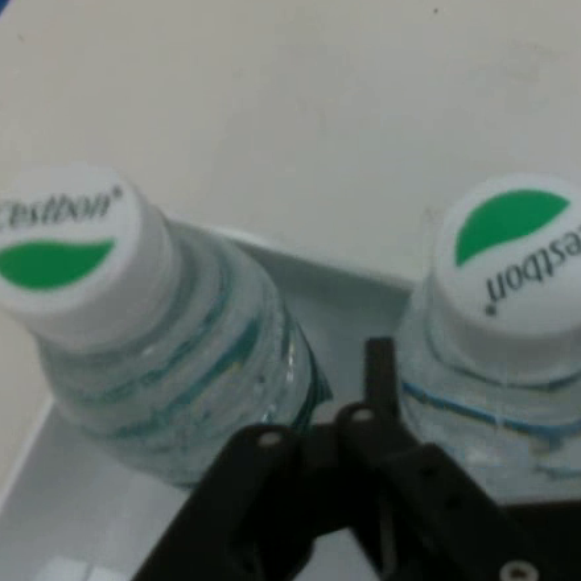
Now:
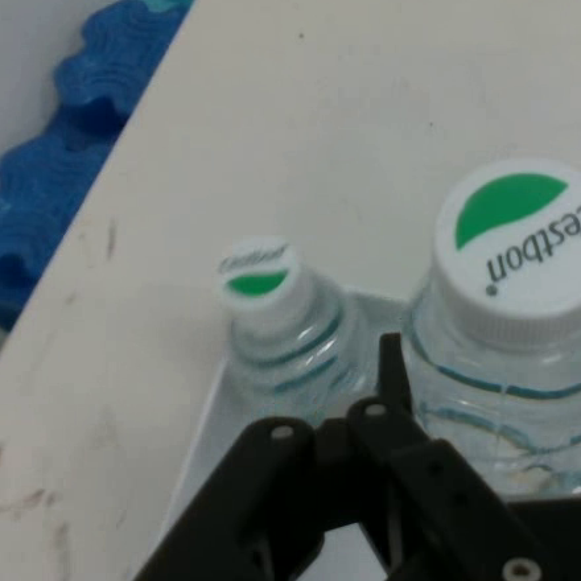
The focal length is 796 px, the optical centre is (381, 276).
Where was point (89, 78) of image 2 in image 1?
out of view
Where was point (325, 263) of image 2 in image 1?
[270, 194]
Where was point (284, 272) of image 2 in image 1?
[107, 244]
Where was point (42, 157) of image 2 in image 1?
out of view
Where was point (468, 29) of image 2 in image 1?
out of view
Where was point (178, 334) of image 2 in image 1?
hidden
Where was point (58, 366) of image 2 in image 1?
out of view
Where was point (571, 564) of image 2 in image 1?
on the gripper
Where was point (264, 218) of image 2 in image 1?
[195, 122]
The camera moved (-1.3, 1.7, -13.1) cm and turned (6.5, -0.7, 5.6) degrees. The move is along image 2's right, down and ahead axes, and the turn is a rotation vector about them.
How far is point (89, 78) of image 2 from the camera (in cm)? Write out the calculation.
In image 1: out of view, so can't triangulate
Depth by eye ≈ 67.5 cm
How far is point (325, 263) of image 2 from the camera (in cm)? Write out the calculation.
In image 1: (270, 194)
Lens distortion: small
Without the rotation = (270, 194) rotated by (-6.5, 0.7, -5.6) degrees = (277, 295)
Shift in x = 277 - 325 = -48 px
Pixels from centre = 277 - 381 = -104 px
Depth = (focal length * move right - pixels from centre * move ahead) / shift = (796 * (-1.3) - (-104) * (-13.1)) / (-48) = (-1034.8 - 1362.4) / (-48) = -2397.2 / (-48) = 49.9 cm
